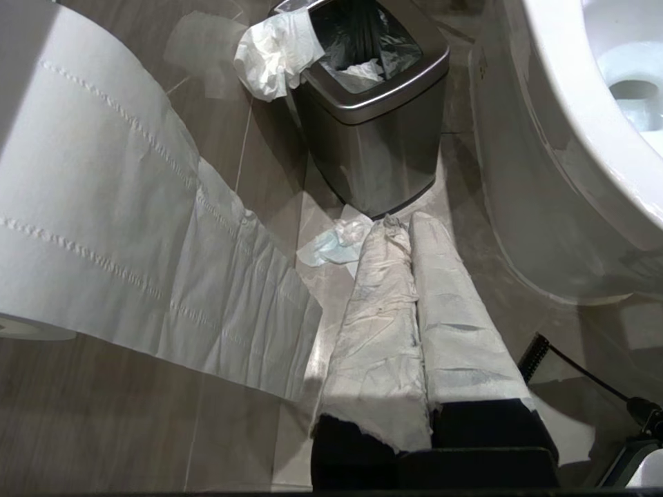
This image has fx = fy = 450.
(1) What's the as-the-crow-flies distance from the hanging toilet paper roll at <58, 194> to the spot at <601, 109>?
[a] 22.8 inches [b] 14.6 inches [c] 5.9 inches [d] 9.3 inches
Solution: b
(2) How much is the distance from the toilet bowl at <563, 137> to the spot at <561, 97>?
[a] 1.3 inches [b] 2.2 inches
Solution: a
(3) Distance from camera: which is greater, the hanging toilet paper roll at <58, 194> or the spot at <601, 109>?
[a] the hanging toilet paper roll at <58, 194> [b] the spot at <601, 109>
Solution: b
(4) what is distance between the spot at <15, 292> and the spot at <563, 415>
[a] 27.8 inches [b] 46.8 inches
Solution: a
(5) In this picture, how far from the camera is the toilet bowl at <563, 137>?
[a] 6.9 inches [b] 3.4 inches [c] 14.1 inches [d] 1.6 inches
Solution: c
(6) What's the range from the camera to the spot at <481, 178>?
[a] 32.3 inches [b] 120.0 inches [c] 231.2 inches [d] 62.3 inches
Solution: a
